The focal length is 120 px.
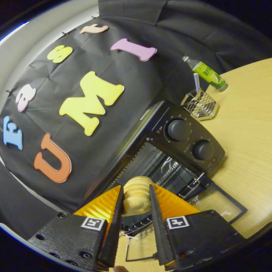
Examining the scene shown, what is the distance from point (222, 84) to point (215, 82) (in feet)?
0.083

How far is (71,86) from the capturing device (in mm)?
675

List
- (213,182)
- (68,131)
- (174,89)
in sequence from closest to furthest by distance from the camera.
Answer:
(213,182), (174,89), (68,131)

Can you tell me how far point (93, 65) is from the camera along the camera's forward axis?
0.658 meters

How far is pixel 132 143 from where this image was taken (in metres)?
0.179

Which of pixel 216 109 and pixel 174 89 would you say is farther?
pixel 174 89

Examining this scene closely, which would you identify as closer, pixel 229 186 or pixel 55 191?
pixel 229 186

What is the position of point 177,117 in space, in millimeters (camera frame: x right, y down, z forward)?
(60, -31, 171)

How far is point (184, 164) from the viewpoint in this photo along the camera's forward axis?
18.6 cm

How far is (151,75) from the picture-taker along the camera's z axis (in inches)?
23.50

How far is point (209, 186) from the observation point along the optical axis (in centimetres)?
18.4

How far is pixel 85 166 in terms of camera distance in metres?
0.652

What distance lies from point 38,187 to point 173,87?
1256 millimetres

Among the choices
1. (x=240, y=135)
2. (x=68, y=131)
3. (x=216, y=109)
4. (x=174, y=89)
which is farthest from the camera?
(x=68, y=131)

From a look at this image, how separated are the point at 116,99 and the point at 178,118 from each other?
1.730 ft

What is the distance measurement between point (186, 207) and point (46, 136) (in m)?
0.885

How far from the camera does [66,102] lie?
676 millimetres

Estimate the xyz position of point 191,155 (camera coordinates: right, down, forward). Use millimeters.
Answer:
(89, 36, 182)

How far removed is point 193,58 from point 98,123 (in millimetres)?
762

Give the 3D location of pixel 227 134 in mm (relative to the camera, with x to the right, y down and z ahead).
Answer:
(235, -8, 255)

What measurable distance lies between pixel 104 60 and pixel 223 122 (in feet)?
2.532

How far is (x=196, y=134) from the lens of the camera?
175mm

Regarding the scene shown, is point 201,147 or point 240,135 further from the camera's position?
point 240,135
